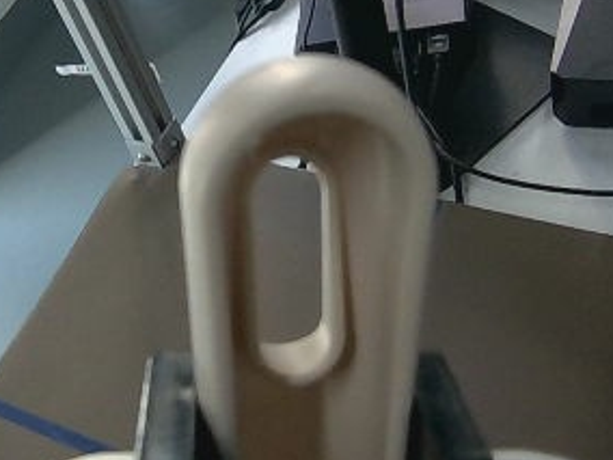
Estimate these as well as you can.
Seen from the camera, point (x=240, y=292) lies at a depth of 5.3 inches.
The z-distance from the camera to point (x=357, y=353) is 5.6 inches.
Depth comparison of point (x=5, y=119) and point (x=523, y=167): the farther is point (x=5, y=119).
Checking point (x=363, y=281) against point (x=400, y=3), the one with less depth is point (x=363, y=281).
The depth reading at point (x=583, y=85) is 29.6 inches.
